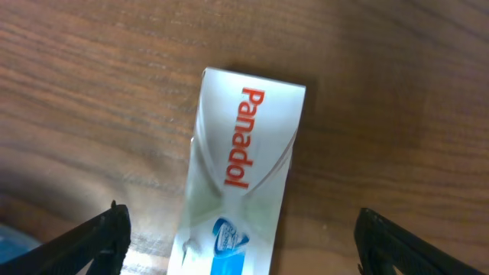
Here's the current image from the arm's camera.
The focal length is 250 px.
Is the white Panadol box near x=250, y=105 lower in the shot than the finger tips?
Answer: No.
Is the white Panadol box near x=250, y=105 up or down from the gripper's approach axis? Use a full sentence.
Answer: To aim directly at the white Panadol box near x=250, y=105, the end effector must shift, in its own frame, up.
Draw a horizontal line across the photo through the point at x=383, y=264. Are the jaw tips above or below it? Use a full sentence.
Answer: The jaw tips appear above the point at x=383, y=264 in the photo.
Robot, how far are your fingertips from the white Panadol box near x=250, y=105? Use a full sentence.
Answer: From the end effector fingertips to the white Panadol box near x=250, y=105 it is 5.4 centimetres.
